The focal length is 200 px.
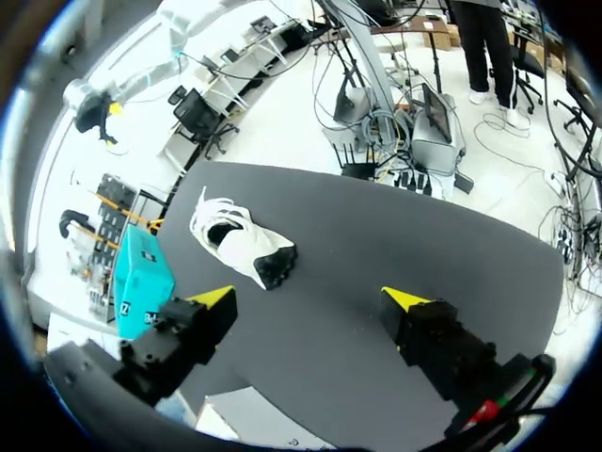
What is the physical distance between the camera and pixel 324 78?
6.707 feet

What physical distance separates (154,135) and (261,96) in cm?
187.4

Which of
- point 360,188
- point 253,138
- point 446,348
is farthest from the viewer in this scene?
point 253,138

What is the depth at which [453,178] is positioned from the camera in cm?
80.6

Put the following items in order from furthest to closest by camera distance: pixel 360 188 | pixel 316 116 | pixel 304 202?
pixel 316 116 > pixel 304 202 > pixel 360 188

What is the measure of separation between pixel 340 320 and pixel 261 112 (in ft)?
9.15

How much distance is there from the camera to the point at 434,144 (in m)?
0.71

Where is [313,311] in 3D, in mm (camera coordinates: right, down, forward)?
(12, 130, 269)

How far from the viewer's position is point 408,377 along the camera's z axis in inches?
6.48

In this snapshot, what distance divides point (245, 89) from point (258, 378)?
13.792 feet

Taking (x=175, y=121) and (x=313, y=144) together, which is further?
(x=175, y=121)

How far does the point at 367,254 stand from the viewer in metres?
0.27

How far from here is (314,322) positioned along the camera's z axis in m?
0.26

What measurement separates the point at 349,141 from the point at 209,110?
2144mm

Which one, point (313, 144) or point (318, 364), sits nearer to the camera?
point (318, 364)

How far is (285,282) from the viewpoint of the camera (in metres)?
0.31

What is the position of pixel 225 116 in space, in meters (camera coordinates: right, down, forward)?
(-1.455, -1.919, 3.033)

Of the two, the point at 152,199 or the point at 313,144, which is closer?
the point at 313,144

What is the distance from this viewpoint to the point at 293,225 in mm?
350

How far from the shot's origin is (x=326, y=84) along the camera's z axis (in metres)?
1.94

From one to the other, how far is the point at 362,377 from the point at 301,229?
254 mm

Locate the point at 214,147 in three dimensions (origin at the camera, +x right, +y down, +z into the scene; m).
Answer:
(-1.414, -1.165, 2.723)

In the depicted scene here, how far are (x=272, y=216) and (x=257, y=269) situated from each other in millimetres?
137
